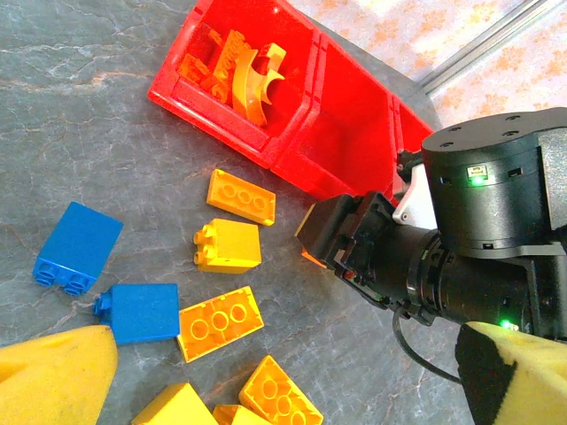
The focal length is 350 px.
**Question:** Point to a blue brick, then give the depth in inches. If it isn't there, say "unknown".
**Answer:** 137,312, 8 in

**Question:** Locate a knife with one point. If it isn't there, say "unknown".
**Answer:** unknown

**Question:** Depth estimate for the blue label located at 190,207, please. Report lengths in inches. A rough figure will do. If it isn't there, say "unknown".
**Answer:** unknown

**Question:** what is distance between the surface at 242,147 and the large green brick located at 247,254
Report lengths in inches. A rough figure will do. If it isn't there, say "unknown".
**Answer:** unknown

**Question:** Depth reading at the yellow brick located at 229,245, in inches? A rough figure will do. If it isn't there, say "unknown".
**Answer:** Roughly 10 in.

